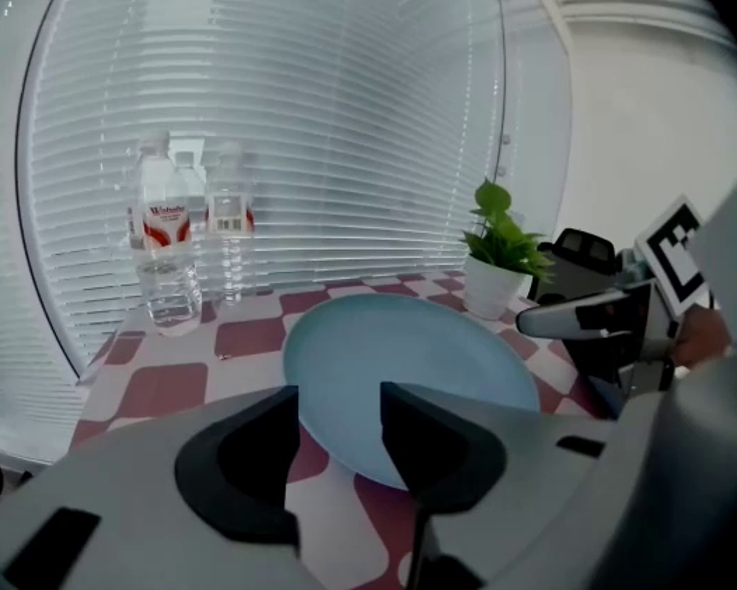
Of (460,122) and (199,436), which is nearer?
(199,436)

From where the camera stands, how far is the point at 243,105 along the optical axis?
0.208 metres

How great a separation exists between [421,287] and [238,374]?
1.234ft

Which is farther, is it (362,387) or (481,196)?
(481,196)

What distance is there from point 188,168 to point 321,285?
29.5 centimetres

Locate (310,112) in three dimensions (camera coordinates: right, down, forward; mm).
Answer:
(-87, -297, 266)

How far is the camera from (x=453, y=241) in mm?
612

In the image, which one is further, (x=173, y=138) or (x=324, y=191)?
(x=324, y=191)

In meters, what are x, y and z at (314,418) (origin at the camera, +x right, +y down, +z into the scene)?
(-0.037, 0.091, 0.139)

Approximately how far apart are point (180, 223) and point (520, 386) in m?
0.381

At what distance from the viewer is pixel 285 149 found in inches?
10.78

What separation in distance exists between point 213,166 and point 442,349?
16.00 inches

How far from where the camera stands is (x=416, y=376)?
0.217 metres

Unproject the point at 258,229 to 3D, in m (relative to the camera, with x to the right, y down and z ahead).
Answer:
(-0.179, -0.108, 0.306)

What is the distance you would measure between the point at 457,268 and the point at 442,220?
20.1cm

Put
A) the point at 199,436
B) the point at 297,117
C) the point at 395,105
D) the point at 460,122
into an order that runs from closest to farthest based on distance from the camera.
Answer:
the point at 199,436, the point at 297,117, the point at 395,105, the point at 460,122

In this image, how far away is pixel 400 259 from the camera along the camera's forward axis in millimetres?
512

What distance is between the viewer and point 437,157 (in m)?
0.449

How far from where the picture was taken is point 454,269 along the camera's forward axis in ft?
2.083

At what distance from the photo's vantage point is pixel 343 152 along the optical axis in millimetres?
328

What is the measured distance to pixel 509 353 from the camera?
21.9 centimetres

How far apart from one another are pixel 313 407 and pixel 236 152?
300 millimetres

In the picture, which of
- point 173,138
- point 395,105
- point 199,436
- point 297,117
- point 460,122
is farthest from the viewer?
point 460,122
